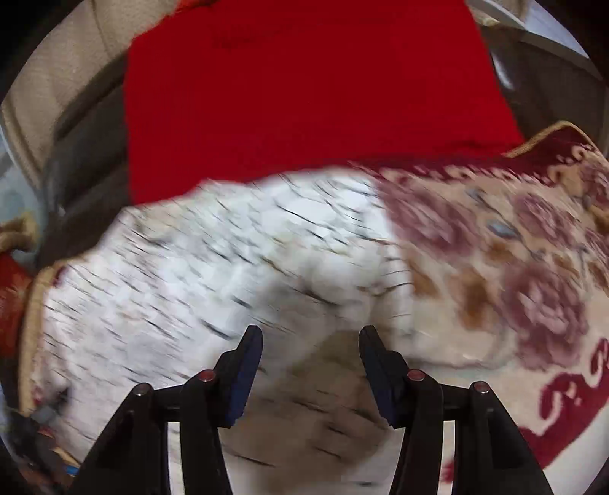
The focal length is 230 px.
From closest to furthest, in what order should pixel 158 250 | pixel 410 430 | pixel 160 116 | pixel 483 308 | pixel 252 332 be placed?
pixel 410 430 → pixel 252 332 → pixel 483 308 → pixel 158 250 → pixel 160 116

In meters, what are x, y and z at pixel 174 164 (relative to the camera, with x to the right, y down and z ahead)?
(-0.253, -0.197, 0.357)

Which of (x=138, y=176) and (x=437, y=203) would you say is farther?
(x=138, y=176)

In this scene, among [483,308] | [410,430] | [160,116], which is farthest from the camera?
[160,116]

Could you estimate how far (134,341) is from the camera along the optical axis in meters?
0.153

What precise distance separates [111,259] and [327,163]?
0.359m

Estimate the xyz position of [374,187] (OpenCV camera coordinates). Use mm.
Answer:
(82, -100, 268)

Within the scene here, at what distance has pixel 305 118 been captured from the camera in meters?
0.338

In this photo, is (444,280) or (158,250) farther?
(158,250)

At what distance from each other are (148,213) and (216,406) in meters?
0.371

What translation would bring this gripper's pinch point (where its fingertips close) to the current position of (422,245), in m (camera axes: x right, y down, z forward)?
(0.105, -0.058, 0.068)

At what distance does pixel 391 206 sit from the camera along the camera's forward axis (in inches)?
9.42

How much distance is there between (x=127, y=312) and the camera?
173 mm

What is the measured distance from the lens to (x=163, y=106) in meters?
0.318

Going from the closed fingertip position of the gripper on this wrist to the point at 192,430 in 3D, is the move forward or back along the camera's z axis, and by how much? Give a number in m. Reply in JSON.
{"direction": "back", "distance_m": 0.080}

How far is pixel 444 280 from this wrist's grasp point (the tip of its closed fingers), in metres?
0.124

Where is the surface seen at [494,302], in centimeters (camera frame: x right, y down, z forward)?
(16.1, 3.0, 15.3)

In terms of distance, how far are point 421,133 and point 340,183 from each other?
216 millimetres

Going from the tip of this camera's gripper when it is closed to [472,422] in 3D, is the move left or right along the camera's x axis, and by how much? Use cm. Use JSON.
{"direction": "right", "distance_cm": 5.2}

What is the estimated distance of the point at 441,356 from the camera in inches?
5.17

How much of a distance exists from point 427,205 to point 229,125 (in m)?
0.351

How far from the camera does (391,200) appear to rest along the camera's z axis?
0.248 meters

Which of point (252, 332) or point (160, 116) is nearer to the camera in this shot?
point (252, 332)

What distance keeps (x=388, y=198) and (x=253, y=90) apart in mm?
317

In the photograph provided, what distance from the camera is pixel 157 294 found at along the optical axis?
0.192 m

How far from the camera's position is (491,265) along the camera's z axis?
0.176 m

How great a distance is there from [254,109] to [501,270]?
17.10 inches
